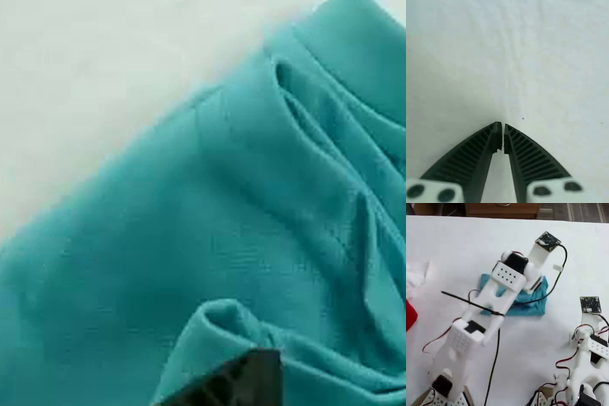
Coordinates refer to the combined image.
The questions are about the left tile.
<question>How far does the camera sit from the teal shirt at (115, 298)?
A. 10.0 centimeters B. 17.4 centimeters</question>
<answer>B</answer>
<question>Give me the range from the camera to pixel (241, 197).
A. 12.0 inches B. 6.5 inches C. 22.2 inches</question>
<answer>B</answer>
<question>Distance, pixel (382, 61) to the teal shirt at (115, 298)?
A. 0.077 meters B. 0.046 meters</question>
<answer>A</answer>
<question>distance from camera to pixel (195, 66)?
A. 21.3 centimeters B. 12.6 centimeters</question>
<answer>A</answer>
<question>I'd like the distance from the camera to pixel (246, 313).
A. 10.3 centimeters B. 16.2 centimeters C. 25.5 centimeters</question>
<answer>B</answer>
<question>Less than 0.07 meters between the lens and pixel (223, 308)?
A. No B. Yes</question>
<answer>A</answer>
